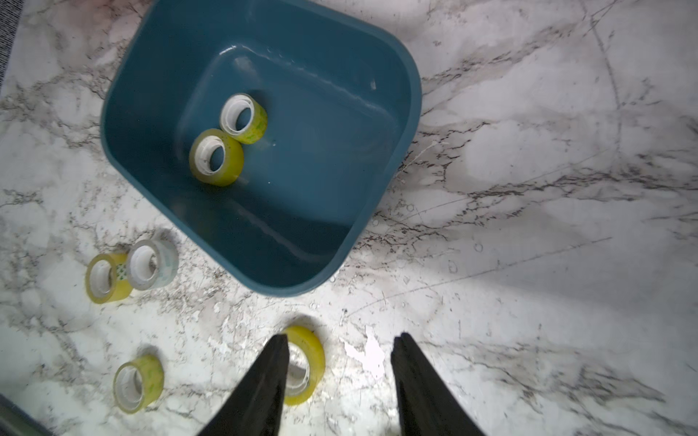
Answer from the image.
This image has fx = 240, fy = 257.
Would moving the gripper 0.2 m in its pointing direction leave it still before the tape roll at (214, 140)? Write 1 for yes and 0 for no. 0
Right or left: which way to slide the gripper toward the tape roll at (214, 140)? Left.
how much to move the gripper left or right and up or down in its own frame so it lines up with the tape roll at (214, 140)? 0.123 m to the left and 0.042 m up.
